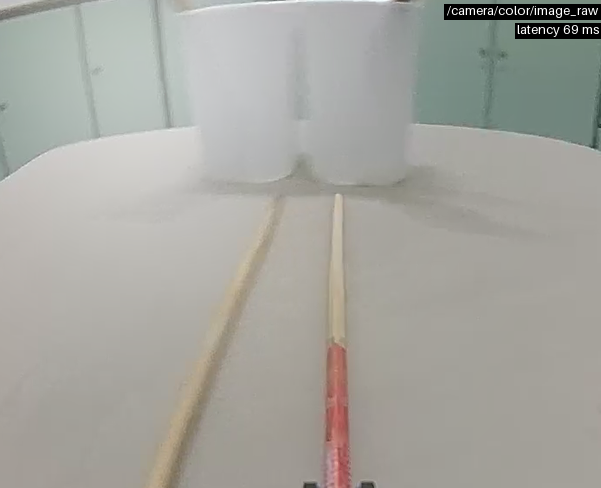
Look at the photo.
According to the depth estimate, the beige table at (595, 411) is 153 millimetres from the camera.
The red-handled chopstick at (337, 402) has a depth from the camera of 154 millimetres.
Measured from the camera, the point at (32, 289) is 254 millimetres away.
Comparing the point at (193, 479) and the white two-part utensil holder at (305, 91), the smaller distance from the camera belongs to the point at (193, 479).
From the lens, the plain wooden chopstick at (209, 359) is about 184 millimetres away.
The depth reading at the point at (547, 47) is 1493 millimetres.
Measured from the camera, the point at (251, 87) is 330 millimetres away.
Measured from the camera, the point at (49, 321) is 224 millimetres away.
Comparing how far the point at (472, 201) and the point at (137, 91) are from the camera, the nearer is the point at (472, 201).
